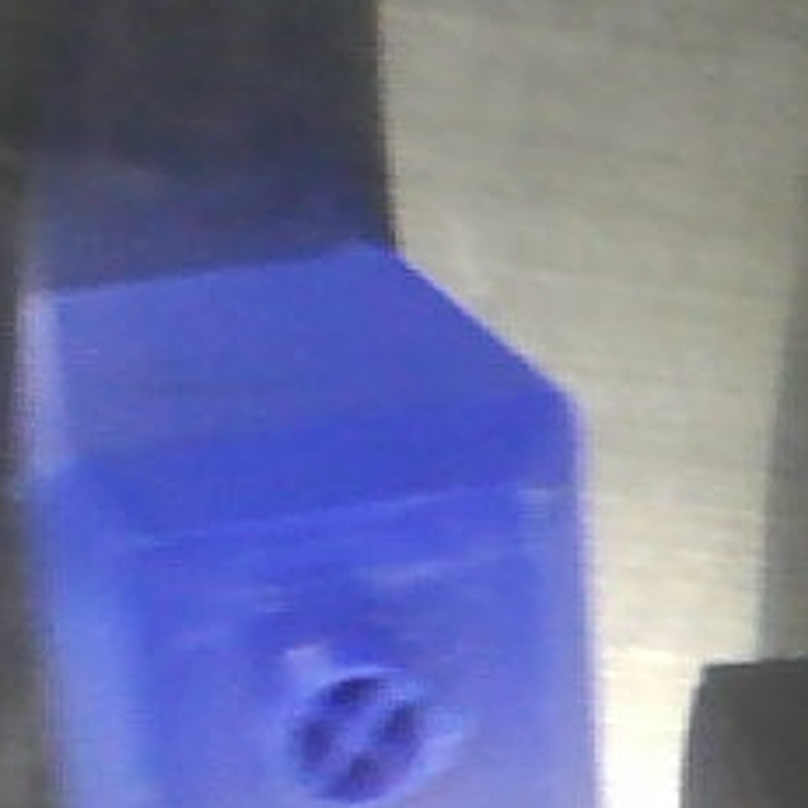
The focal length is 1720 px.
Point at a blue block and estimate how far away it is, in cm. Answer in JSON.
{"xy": [306, 505], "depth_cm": 12.9}
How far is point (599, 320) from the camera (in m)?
0.206
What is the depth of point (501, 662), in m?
0.136
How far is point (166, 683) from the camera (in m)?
0.130
